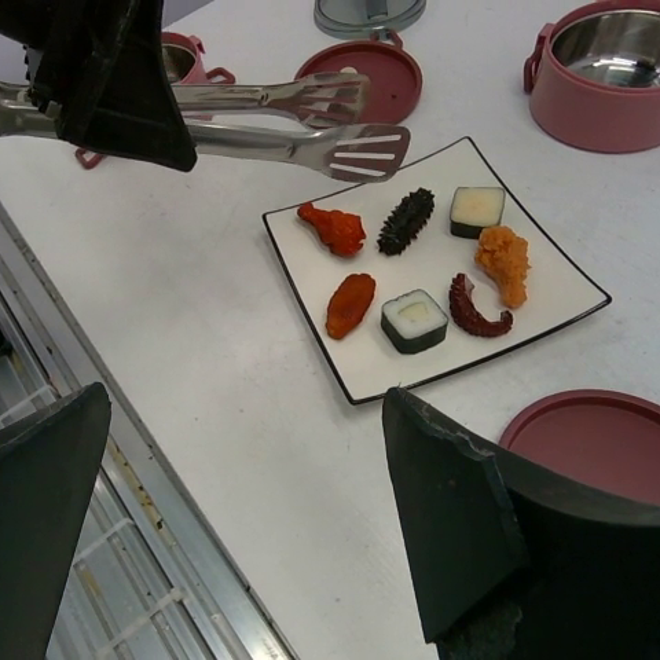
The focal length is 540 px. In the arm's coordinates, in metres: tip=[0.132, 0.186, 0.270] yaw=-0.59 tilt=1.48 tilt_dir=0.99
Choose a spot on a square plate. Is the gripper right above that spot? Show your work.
Square plate: at (366, 363)
Where the gripper would land: (324, 574)
Offset right in the picture ≈ 0.043 m
Offset up in the picture ≈ 0.149 m
Picture right, in the arm's axes = (cos(yaw), sin(yaw)) = (cos(-0.59), sin(-0.59)) = (0.831, -0.556)
Picture up, in the arm's axes = (-sin(yaw), cos(yaw)) = (0.556, 0.831)
Move = offset right × picture right + offset up × picture up = 0.043 × (0.831, -0.556) + 0.149 × (0.556, 0.831) = (0.119, 0.100) m
Goal = tip + move = (0.132, 0.186) + (0.119, 0.100) = (0.251, 0.286) m
Length of the move = √(0.119² + 0.100²) = 0.155 m
Lined up (within 0.02 m)? 0.155 ≥ 0.02, so no
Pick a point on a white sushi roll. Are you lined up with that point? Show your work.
White sushi roll: at (414, 322)
Where the gripper would land: (324, 574)
Offset right in the picture ≈ 0.082 m
Offset up in the picture ≈ 0.170 m
Picture right, in the arm's axes = (cos(yaw), sin(yaw)) = (cos(-0.59), sin(-0.59)) = (0.831, -0.556)
Picture up, in the arm's axes = (-sin(yaw), cos(yaw)) = (0.556, 0.831)
Move = offset right × picture right + offset up × picture up = 0.082 × (0.831, -0.556) + 0.170 × (0.556, 0.831) = (0.163, 0.096) m
Goal = tip + move = (0.132, 0.186) + (0.163, 0.096) = (0.295, 0.282) m
Length of the move = √(0.163² + 0.096²) = 0.189 m
Lined up (within 0.02 m)? 0.189 ≥ 0.02, so no
